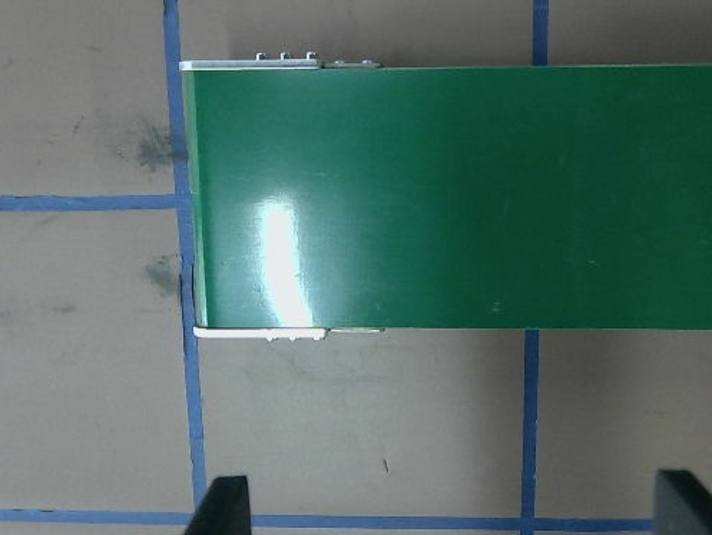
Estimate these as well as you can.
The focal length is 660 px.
Let me know the depth of the surface at (641, 240). -> 15 inches
Can you estimate how far the surface at (674, 13) is from the surface at (523, 347)? -> 9 inches
Tell me the distance between the surface at (129, 207) and the surface at (641, 240). -> 13 inches
Depth of the surface at (695, 453) from the viewer? -> 18 inches
